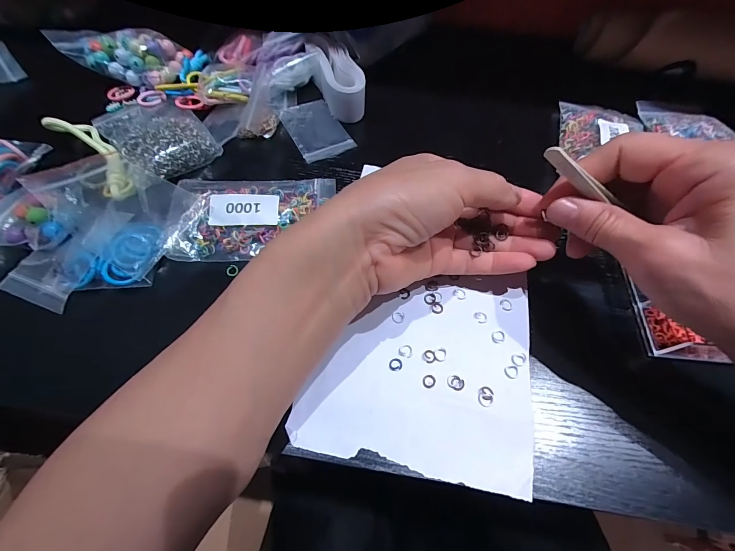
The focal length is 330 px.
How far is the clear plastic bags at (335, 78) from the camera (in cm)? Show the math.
Endpoints: (311, 43), (354, 123)
True size ~ 8.6 cm
Size in pixels = sqrt((354 - 311)**2 + (123 - 43)**2) = 91 px
Depth = focal length * true size / size in pixels = 330 * 8.6 / 91 = 31.2 cm
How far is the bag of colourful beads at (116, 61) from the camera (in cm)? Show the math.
Endpoints: (41, 31), (174, 81)
True size ~ 13.8 cm
Size in pixels = sqrt((174 - 41)**2 + (81 - 31)**2) = 142 px
Depth = focal length * true size / size in pixels = 330 * 13.8 / 142 = 32.1 cm
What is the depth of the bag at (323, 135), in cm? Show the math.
Endpoints: (300, 104), (333, 157)
True size ~ 5.7 cm
Size in pixels = sqrt((333 - 300)**2 + (157 - 104)**2) = 62 px
Depth = focal length * true size / size in pixels = 330 * 5.7 / 62 = 30.3 cm
